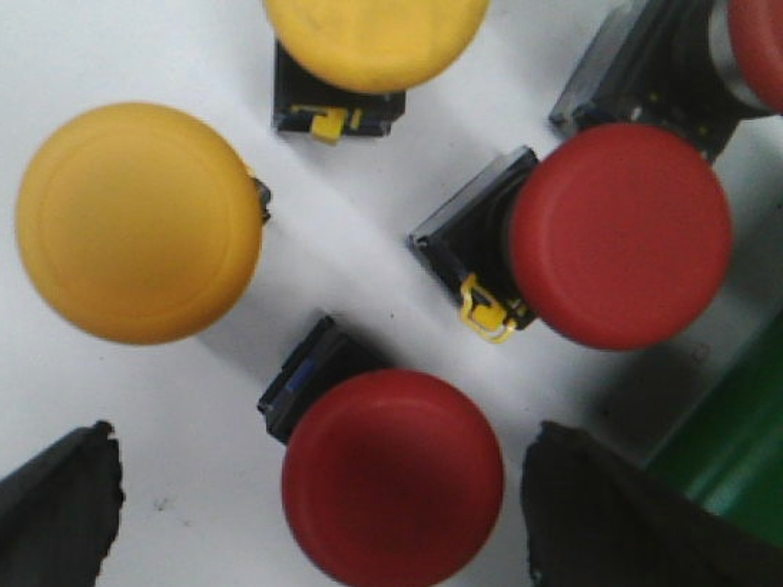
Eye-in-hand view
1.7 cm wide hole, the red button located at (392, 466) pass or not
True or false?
false
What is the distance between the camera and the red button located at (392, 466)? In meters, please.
About 0.117 m from the camera.
